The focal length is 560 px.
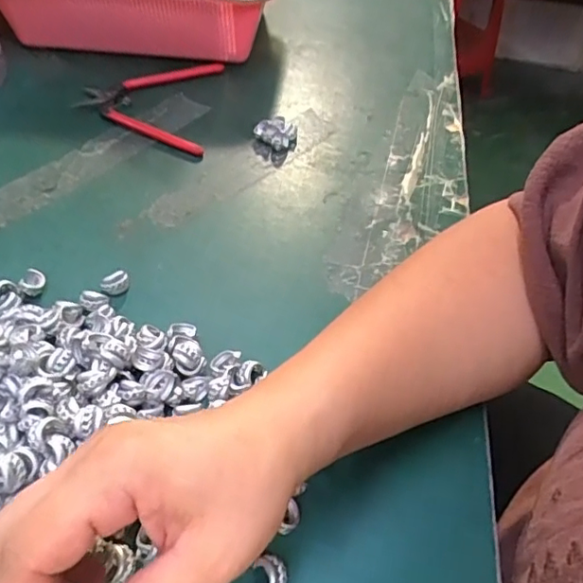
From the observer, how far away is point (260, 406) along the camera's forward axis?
223 millimetres

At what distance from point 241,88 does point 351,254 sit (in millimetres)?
248

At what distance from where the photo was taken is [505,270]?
0.296 meters

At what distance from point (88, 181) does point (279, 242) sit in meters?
0.166

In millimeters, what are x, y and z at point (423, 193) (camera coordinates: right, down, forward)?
(107, -80, 454)

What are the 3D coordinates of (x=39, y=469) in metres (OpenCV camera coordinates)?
(-0.119, 0.084, 0.263)

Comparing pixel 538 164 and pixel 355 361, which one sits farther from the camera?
pixel 538 164

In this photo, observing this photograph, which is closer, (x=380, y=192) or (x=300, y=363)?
(x=300, y=363)

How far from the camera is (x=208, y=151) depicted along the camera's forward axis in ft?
1.557

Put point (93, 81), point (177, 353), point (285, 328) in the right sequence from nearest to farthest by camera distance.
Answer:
1. point (177, 353)
2. point (285, 328)
3. point (93, 81)

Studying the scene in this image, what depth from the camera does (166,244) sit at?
39.9cm

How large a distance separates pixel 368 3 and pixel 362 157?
1.185 feet

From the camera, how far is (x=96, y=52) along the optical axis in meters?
0.572

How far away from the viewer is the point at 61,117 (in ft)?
1.659

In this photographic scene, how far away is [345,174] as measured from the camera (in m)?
0.468

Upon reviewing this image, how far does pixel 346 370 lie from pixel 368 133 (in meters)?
0.328

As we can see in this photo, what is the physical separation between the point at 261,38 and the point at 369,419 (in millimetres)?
500

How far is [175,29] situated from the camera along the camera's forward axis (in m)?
0.537

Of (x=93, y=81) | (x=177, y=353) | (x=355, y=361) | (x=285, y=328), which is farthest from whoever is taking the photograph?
(x=93, y=81)

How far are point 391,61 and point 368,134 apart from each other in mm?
143

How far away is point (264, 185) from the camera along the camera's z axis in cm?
45.1

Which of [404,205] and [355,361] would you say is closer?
[355,361]

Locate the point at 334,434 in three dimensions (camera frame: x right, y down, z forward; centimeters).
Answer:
(1.8, 5.9, 23.0)
